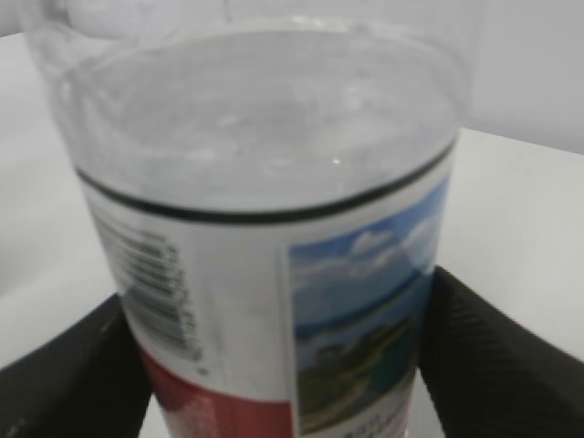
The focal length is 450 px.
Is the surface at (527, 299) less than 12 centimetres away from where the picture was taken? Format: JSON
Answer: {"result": false}
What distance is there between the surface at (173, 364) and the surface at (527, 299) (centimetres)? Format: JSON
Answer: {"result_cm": 17.9}
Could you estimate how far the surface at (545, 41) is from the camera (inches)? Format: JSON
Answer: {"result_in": 12.0}
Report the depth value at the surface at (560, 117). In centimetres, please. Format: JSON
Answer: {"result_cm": 32.2}
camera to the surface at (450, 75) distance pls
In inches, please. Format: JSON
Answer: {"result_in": 13.9}
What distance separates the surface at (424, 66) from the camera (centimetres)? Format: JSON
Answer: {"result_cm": 36.3}
